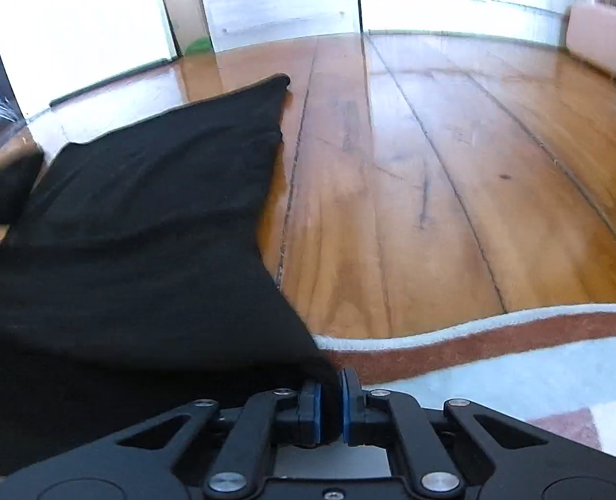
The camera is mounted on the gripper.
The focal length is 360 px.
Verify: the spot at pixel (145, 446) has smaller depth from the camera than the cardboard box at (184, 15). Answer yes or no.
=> yes
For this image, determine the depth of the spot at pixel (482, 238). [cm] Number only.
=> 21.7
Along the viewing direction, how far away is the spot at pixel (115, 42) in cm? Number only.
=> 99.0
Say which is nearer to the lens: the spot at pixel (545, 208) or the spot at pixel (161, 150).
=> spot at pixel (545, 208)
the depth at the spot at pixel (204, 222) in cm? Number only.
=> 24.3
